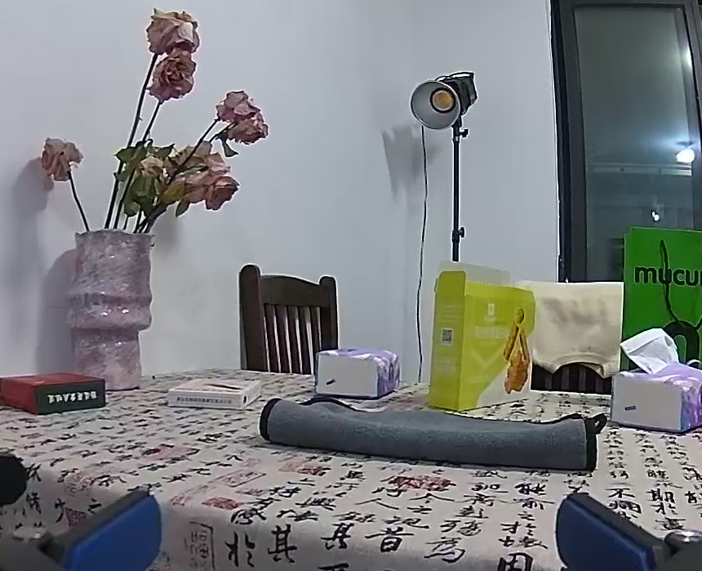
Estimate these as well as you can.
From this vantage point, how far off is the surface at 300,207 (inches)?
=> 64.5 inches
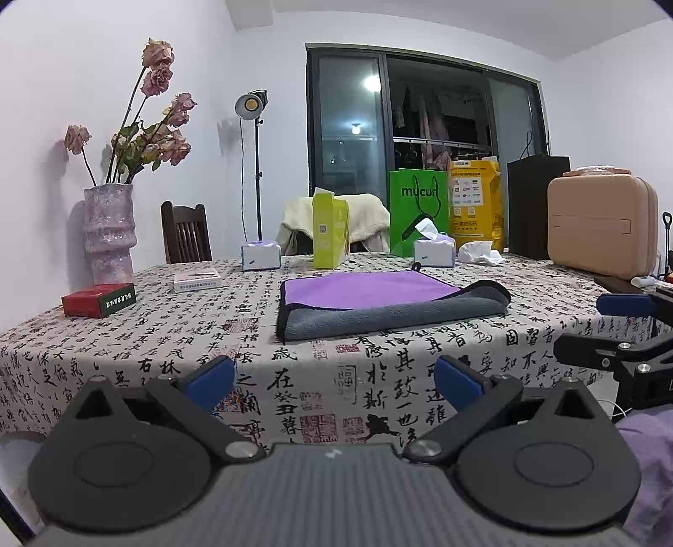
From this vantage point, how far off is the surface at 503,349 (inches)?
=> 11.7 inches
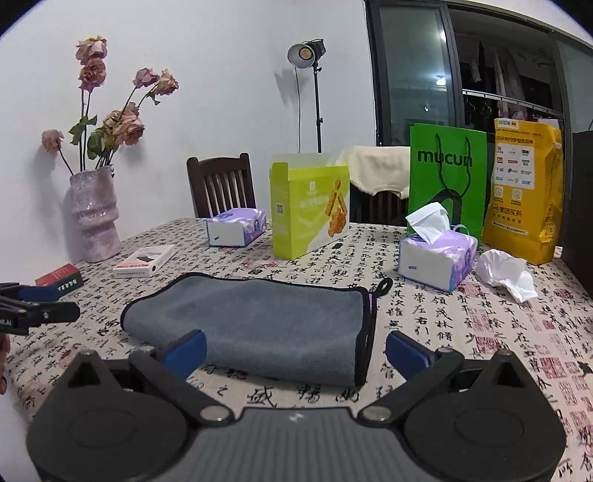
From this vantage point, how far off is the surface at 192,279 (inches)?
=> 16.1 inches
